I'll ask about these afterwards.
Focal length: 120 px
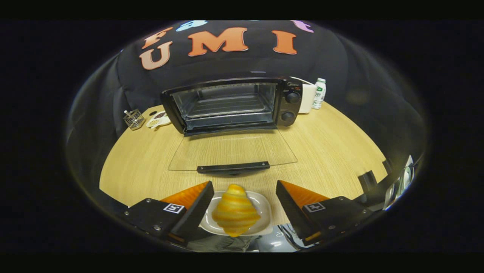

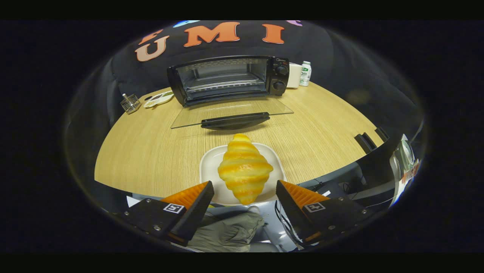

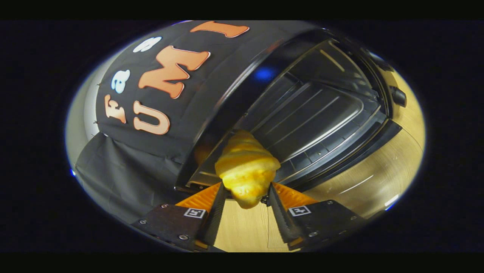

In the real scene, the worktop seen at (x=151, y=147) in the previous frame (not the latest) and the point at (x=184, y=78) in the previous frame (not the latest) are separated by 27 cm, point to point.
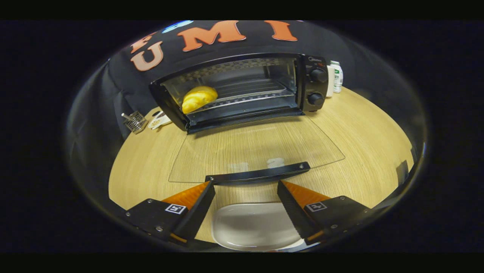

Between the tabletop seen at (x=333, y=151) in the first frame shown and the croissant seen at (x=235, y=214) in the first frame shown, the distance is 36 cm.
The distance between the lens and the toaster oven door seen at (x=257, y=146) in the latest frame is 27 cm.
